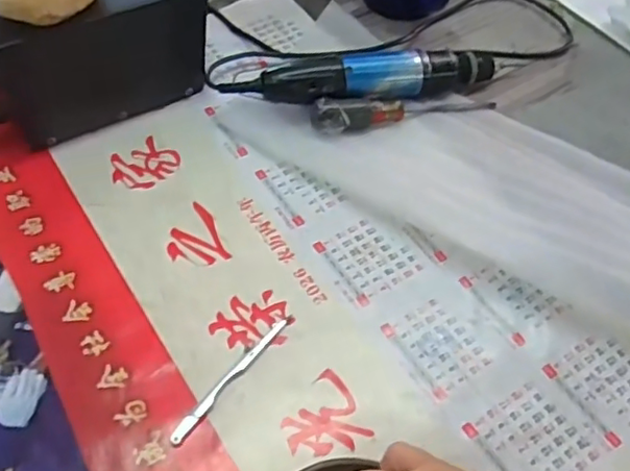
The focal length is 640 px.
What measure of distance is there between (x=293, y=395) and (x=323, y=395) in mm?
19

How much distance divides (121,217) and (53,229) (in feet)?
0.16

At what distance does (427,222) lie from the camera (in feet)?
1.60

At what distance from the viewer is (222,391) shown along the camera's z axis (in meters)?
0.39

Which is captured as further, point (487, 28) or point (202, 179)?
point (487, 28)

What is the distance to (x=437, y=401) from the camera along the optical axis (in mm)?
400

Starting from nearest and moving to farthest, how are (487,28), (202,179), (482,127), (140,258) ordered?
(140,258) < (202,179) < (482,127) < (487,28)

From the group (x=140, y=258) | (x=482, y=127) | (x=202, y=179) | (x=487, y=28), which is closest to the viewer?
(x=140, y=258)

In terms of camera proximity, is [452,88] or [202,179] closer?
[202,179]

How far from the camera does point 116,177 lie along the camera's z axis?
19.44 inches

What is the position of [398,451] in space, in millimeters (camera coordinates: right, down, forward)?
(44, 112, 331)

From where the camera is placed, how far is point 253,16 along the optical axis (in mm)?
627

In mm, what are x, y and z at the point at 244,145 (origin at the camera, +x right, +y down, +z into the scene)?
(-58, -74, 523)

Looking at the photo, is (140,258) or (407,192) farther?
(407,192)

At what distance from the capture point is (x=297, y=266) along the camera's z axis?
17.95 inches

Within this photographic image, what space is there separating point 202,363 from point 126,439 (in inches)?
2.51

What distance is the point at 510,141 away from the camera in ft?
1.78

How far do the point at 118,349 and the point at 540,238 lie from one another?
12.18 inches

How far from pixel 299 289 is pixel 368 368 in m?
0.07

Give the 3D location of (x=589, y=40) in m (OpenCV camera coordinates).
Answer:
(0.277, -0.197, 0.642)

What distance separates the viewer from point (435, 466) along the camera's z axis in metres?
0.31

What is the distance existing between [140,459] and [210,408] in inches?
1.89

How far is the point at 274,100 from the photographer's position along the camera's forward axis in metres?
0.52
